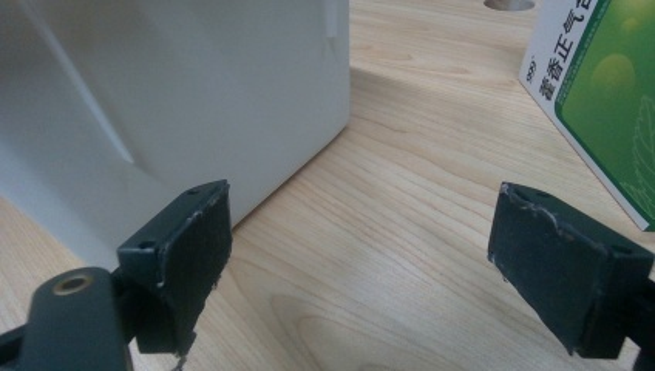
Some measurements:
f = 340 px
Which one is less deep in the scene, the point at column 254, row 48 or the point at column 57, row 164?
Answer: The point at column 57, row 164 is the nearer one.
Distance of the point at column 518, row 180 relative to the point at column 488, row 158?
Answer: Around 2.0 cm, point to point.
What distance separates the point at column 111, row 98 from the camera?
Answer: 9.8 cm or so.
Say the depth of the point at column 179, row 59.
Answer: Roughly 10.9 cm.
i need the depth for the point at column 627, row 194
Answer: It's roughly 15.4 cm from the lens.
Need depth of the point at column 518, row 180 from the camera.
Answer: The camera is 17.8 cm from the point at column 518, row 180.
